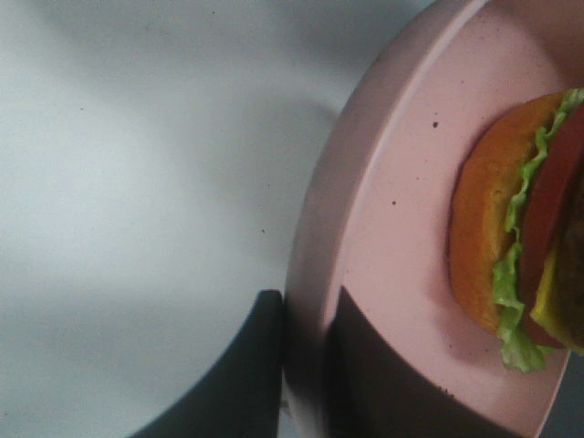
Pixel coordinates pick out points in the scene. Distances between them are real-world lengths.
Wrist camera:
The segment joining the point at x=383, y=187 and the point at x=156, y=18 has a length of 14.4cm.
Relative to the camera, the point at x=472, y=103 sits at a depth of 14.8cm.
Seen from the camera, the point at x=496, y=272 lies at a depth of 14.6cm.
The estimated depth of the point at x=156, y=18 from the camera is 21.2cm.
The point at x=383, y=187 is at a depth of 13.3cm.
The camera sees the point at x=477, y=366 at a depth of 16.8cm.
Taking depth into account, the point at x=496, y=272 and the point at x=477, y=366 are 4.4cm apart.
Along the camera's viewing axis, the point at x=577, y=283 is 13.5cm out.
